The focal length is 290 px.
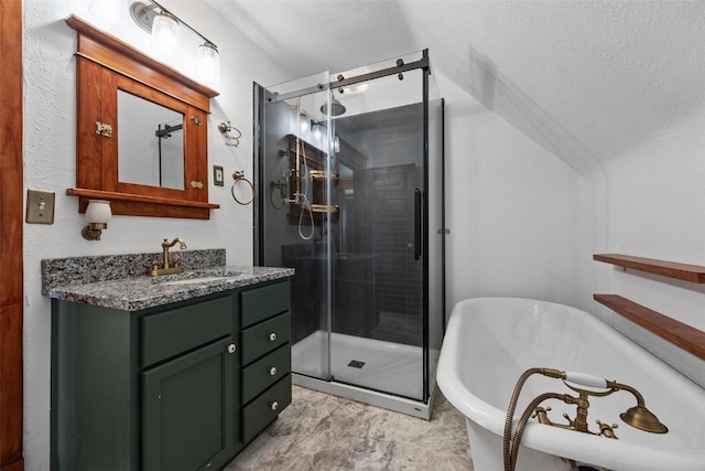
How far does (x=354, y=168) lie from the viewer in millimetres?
2395

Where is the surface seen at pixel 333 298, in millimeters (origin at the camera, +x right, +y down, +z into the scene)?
(-151, 492, 2268)

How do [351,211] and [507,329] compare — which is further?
[351,211]

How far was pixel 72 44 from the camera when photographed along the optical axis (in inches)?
46.8

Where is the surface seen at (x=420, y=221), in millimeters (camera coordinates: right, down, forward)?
(414, -88, 1771)

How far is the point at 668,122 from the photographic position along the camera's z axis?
43.9 inches

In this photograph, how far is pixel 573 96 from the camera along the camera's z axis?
1.35 metres

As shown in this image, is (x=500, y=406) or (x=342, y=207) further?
(x=342, y=207)

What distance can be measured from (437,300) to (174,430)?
1.86 metres

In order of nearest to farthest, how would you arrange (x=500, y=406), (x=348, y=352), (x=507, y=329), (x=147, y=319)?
(x=147, y=319) < (x=500, y=406) < (x=507, y=329) < (x=348, y=352)

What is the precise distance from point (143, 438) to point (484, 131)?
2.64 meters

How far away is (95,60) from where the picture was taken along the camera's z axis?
4.07 feet

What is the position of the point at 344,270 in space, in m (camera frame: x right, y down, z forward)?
(-0.07, 0.29, 2.42)

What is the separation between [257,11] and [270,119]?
66 cm

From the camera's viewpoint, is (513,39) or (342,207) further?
(342,207)

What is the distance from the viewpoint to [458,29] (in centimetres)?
149

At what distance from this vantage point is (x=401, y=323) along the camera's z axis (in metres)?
2.31

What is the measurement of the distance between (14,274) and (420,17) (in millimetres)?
2184

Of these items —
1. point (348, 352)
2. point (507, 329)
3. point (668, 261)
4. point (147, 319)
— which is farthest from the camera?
point (348, 352)

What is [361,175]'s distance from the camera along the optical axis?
239cm

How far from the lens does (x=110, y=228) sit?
4.32 feet

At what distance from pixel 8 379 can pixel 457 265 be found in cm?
251

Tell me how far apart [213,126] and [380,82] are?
1.14 meters
